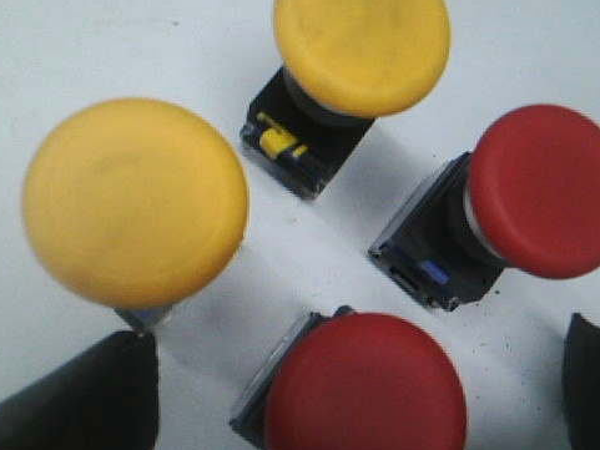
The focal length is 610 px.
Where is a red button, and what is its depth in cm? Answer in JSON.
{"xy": [366, 424], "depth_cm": 11.2}
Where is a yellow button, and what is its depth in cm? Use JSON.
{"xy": [135, 188], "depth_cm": 10.9}
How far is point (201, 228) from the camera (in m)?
0.11
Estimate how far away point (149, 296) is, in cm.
10.8
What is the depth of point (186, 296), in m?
0.11
